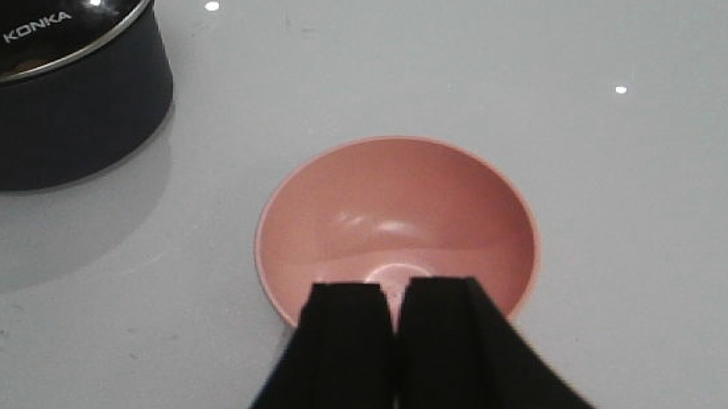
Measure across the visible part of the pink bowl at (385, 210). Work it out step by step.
True size ≈ 15.0 cm
Opposite edges: (255, 234), (535, 222)
Apparent size = √((535 − 255)² + (234 − 222)²) = 280 px
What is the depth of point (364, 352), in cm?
9.2
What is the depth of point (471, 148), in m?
0.445
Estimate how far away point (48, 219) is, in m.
0.408
